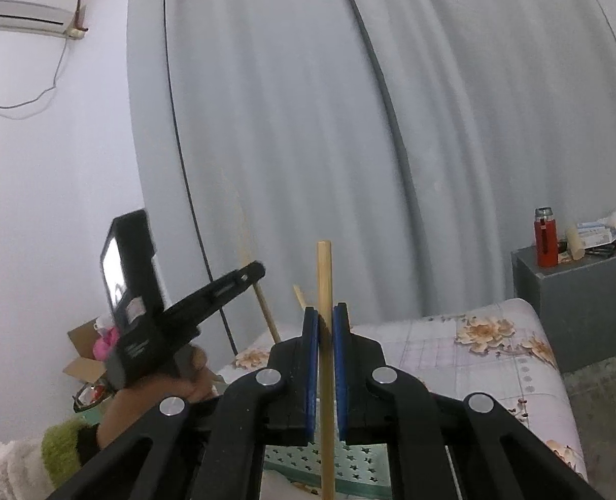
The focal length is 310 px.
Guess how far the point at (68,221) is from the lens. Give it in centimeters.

129.6 cm

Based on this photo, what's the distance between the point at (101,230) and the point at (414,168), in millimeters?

1435 mm

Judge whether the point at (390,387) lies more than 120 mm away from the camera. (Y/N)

N

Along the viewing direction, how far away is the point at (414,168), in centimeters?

94.9 cm

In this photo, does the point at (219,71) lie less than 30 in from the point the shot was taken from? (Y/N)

N

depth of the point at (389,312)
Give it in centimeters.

118.5 cm

